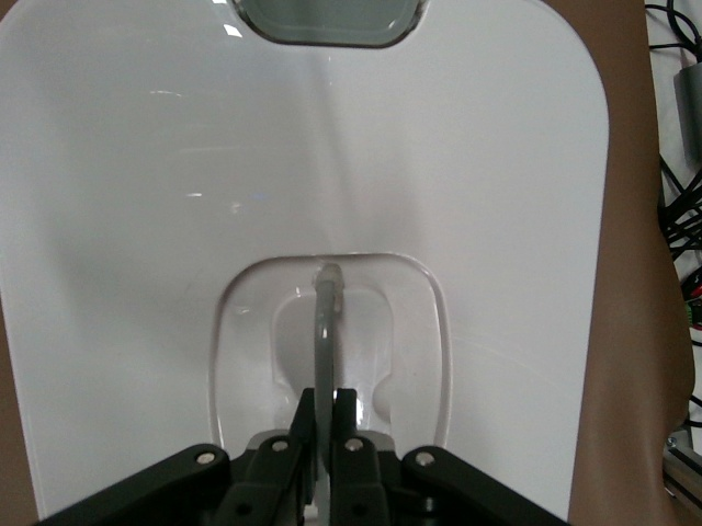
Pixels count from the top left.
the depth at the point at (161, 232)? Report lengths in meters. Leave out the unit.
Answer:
0.367
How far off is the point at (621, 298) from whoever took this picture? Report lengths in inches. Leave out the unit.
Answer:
18.0
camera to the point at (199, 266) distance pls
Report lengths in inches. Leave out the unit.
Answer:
15.0
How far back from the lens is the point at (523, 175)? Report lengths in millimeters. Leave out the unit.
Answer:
367
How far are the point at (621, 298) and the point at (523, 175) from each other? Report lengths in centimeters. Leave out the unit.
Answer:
20.2
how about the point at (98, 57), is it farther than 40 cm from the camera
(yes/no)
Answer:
no
